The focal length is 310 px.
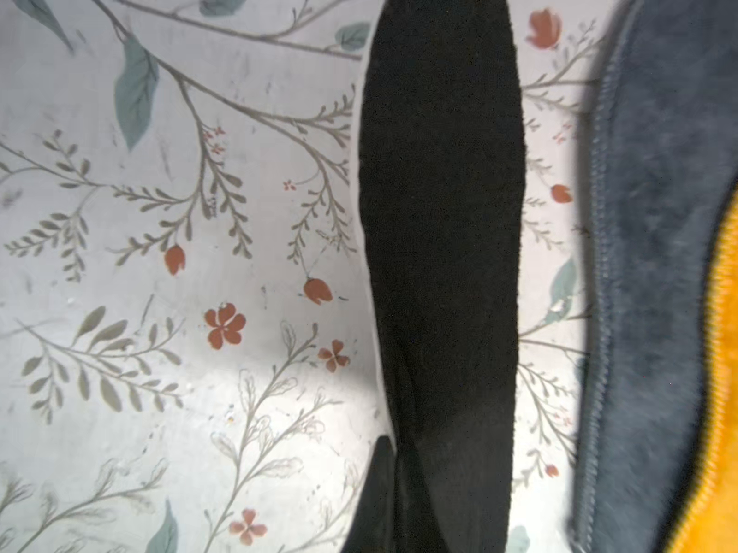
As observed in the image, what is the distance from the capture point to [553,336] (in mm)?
130

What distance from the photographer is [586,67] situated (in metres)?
0.125

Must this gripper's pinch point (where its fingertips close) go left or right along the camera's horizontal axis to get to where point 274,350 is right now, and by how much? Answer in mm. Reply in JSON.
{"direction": "left", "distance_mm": 46}

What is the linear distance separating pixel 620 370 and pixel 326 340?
12.1cm

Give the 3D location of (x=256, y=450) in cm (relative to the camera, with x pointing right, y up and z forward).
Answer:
(-4.6, -6.8, 13.3)

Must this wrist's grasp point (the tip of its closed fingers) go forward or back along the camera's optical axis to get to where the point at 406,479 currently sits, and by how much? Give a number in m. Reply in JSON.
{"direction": "back", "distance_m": 0.021}

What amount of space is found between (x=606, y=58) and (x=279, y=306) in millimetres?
170

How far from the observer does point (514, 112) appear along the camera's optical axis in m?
0.126

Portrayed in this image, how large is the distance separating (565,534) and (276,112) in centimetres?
21.1

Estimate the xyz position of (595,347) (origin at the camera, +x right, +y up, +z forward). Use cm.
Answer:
(9.6, -2.8, 12.4)

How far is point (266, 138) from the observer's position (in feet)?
0.421

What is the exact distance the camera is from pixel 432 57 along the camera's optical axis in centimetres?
12.5

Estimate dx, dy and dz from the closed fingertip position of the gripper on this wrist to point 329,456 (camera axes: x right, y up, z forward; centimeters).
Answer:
(-2.4, -2.1, 3.8)

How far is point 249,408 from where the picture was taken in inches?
5.21

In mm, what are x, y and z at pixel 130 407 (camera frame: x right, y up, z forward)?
(-95, -49, 133)

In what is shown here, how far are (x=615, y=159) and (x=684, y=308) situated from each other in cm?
6.5

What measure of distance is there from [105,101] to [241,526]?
6.64 inches

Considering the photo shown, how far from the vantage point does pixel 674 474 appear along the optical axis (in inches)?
4.79

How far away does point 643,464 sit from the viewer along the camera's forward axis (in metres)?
0.121

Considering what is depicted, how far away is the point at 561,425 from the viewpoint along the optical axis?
13.1 cm

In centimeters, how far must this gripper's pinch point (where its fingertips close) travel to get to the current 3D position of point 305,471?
5.7

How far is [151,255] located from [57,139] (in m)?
0.053
